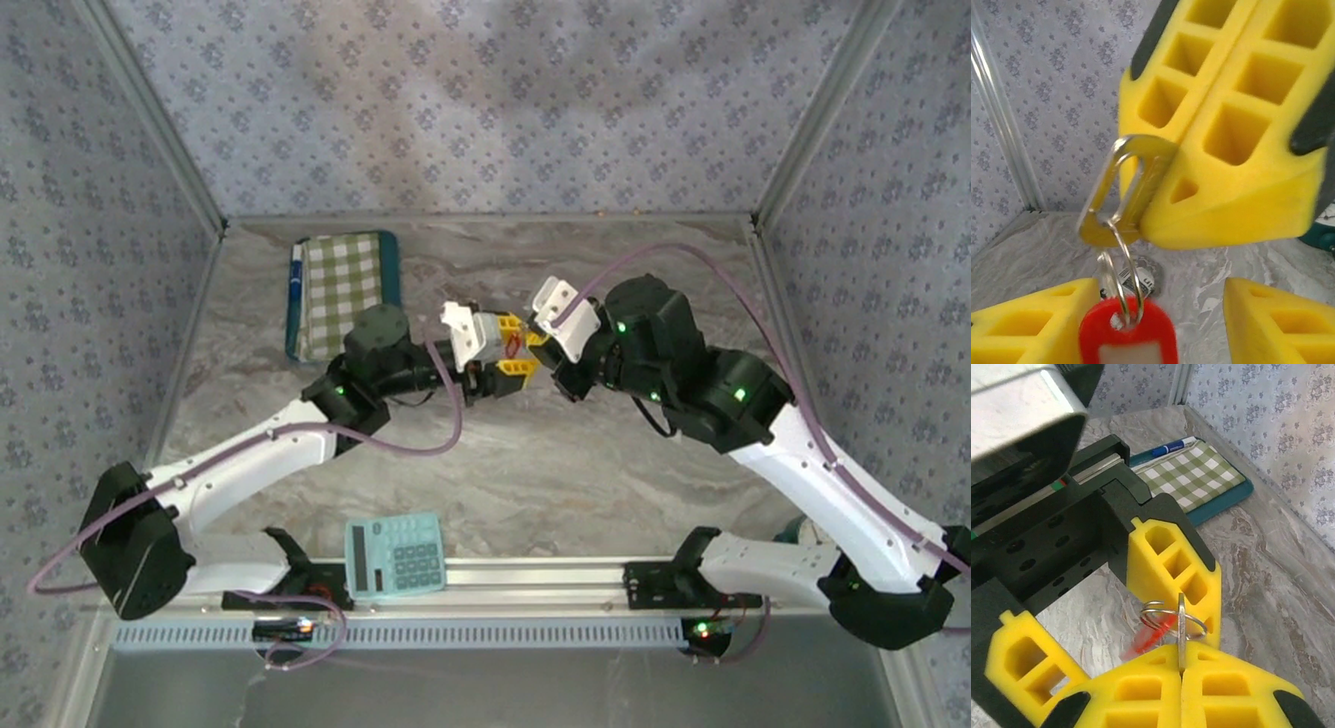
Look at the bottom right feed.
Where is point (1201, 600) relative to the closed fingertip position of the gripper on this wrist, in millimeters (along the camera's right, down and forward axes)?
(11, -13, 25)

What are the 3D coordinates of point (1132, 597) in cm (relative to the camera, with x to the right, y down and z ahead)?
(-3.2, 8.3, 48.4)

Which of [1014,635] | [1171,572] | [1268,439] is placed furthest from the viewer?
[1268,439]

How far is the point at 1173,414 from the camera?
809 mm

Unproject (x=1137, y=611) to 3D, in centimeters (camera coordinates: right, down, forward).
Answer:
(-2.4, 10.3, 47.0)

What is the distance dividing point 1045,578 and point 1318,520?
65.9cm

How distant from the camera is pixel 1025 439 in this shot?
63mm

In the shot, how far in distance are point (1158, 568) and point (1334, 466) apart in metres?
0.607

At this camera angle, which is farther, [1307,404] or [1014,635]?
[1307,404]

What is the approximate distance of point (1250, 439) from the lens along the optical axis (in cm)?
72.7

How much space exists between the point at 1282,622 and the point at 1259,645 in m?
0.067

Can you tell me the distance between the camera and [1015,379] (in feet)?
0.176

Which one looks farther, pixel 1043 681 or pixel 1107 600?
pixel 1107 600

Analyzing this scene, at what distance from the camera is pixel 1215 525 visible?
23.66 inches

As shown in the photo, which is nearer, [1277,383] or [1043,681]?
[1043,681]

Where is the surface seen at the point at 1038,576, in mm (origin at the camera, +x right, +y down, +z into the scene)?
(-51, 14, 137)

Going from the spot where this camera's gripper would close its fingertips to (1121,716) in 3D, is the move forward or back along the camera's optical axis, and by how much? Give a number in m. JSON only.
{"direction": "back", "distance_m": 0.033}

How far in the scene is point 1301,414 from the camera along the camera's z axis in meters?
0.592

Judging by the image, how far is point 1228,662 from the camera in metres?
0.073

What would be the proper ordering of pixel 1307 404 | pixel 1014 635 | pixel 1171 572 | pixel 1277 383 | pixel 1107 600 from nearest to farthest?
1. pixel 1014 635
2. pixel 1171 572
3. pixel 1107 600
4. pixel 1307 404
5. pixel 1277 383

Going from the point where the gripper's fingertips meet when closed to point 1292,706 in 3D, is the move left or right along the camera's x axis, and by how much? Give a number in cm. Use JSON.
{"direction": "right", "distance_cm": 1.8}

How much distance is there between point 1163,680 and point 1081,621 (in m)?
0.404

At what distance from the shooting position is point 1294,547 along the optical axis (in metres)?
0.604

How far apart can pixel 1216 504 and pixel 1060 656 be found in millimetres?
567

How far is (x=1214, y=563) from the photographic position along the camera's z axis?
124mm

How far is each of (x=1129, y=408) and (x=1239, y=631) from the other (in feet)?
2.230

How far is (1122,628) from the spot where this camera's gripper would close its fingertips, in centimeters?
37.4
